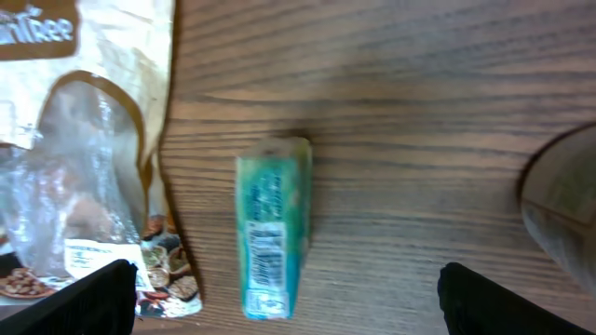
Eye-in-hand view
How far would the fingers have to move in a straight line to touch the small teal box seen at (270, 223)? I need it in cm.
3.1 centimeters
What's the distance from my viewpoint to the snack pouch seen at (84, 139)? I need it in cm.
16.5 centimeters
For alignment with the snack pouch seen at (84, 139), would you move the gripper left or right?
Left
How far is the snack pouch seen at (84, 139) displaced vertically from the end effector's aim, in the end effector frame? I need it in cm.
Up by 1.6 centimeters
